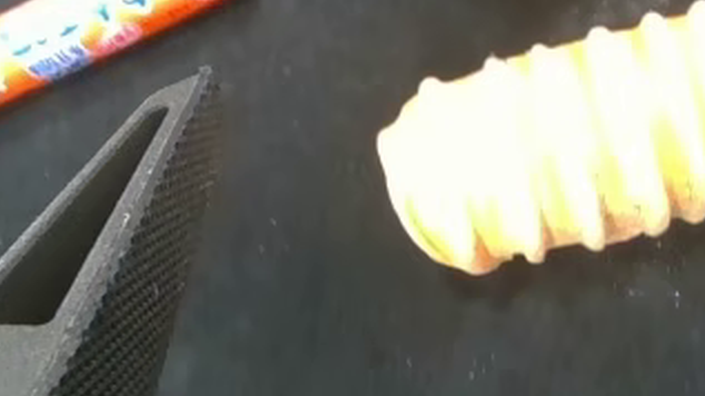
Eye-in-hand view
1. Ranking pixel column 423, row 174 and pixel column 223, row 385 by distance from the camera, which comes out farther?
pixel column 223, row 385
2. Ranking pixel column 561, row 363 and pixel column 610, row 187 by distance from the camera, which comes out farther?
pixel column 561, row 363
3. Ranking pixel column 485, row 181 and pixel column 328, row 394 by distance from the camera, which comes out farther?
pixel column 328, row 394
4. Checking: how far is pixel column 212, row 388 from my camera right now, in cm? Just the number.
26.2
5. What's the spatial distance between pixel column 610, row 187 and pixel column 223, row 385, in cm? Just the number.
14.8
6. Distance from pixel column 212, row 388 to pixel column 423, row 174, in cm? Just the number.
11.1
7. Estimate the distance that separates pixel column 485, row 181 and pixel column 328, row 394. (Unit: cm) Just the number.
9.5
